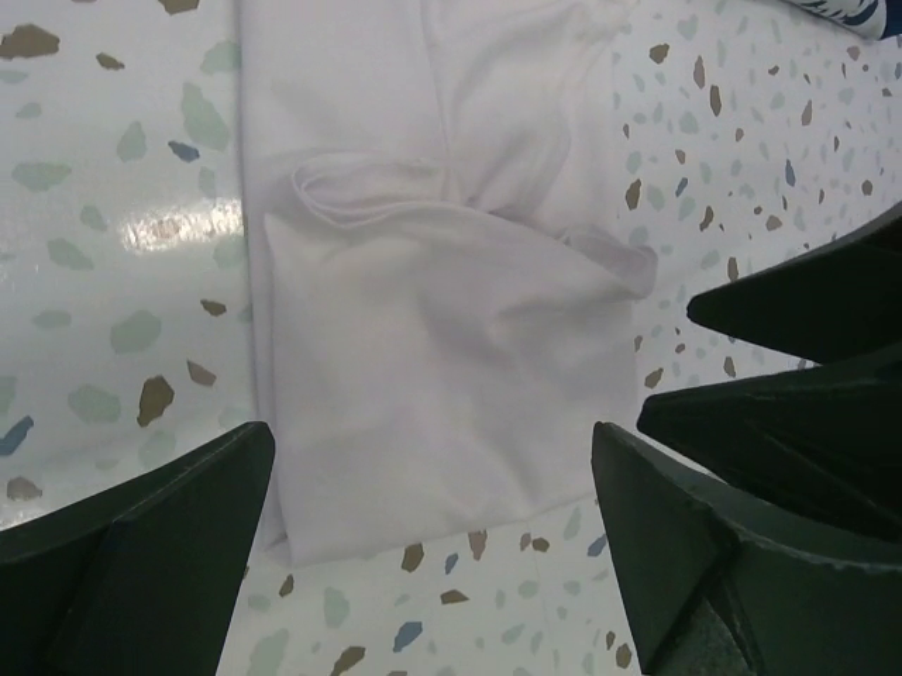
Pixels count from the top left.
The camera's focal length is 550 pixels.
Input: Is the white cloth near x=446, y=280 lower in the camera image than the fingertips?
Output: no
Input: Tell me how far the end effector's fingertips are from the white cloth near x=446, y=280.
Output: 14.3 cm
